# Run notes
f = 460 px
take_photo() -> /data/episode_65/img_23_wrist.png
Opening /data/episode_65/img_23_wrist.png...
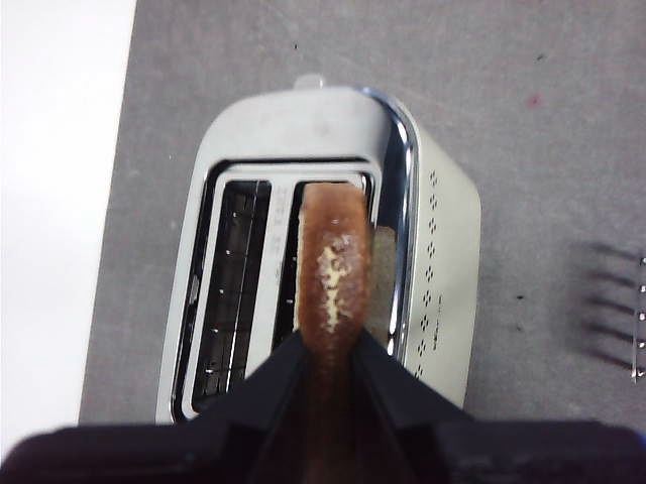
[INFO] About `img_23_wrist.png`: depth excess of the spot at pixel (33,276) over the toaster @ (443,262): 10.8 in
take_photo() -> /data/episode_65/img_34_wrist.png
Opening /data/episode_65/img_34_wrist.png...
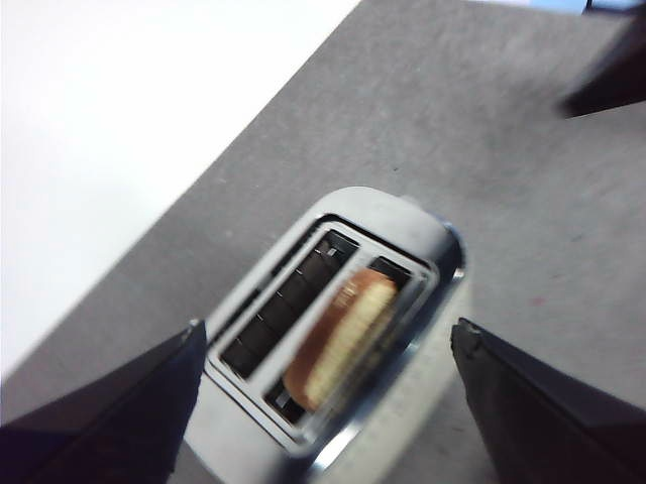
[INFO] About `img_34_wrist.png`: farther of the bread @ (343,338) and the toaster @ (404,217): The toaster
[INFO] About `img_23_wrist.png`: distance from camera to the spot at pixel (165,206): 22.4 in
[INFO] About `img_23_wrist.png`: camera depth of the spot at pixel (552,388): 13.5 in
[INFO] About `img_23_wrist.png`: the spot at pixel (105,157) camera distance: 24.4 in
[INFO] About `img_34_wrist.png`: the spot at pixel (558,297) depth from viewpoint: 19.3 in
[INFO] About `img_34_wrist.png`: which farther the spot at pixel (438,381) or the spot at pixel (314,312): The spot at pixel (438,381)
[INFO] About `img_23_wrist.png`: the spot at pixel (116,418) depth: 22.6 in
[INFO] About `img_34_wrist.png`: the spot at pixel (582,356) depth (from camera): 17.9 in
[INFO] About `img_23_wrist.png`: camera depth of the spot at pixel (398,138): 9.2 in
